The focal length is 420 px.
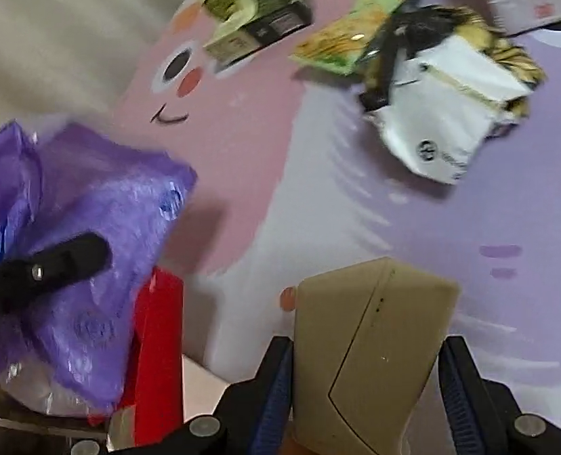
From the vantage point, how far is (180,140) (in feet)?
1.061

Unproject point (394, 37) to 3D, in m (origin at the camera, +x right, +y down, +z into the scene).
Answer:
(0.044, -0.079, 0.154)

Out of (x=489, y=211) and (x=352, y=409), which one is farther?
(x=489, y=211)

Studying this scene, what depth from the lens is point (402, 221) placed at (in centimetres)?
17.6

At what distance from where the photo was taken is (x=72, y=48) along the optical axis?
48.3 cm

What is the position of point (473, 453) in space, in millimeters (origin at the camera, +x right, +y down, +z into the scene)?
(36, 46, 67)

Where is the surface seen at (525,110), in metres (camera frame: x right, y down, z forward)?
(0.106, -0.053, 0.155)

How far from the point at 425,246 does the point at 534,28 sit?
0.130 m

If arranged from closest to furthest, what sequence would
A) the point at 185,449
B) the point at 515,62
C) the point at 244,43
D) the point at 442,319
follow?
the point at 185,449, the point at 442,319, the point at 515,62, the point at 244,43

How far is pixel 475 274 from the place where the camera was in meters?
0.147

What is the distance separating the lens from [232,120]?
0.288 m

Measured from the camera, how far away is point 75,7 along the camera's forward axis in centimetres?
46.9

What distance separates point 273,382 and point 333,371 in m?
0.024

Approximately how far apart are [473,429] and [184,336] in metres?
0.196

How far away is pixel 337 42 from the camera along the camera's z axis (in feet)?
0.705

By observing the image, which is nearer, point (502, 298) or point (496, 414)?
point (496, 414)

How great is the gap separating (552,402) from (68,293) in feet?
0.643

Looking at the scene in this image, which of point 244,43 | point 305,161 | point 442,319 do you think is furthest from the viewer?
point 244,43

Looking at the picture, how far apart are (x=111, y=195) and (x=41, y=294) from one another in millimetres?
53

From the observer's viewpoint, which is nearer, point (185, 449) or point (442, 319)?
point (185, 449)

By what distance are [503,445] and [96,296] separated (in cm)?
16.2

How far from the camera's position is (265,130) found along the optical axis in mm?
259

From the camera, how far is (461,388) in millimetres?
82
